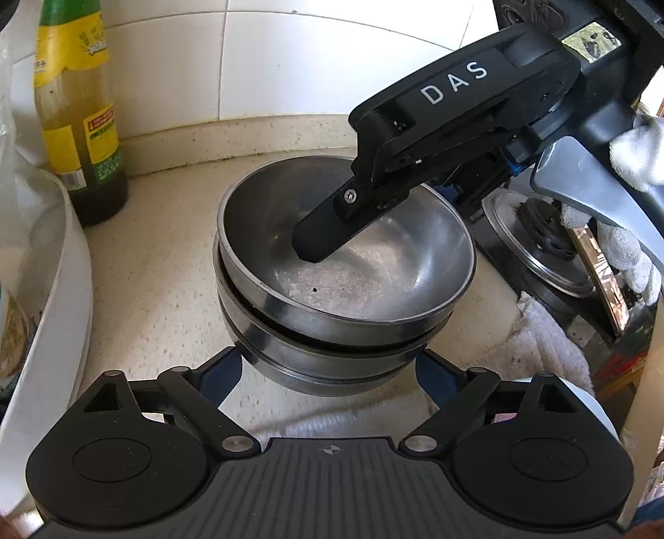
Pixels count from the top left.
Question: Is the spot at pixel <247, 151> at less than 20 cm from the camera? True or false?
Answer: False.

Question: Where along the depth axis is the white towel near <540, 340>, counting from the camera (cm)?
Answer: 21.3 cm.

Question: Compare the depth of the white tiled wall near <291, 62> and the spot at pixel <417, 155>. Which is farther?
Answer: The white tiled wall near <291, 62>.

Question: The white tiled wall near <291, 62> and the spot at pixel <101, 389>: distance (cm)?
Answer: 32.9 cm.

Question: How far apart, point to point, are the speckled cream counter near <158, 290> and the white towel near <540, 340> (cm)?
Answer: 29.7 cm.

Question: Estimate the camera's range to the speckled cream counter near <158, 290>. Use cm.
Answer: 19.1 cm.

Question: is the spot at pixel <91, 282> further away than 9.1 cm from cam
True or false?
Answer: True.

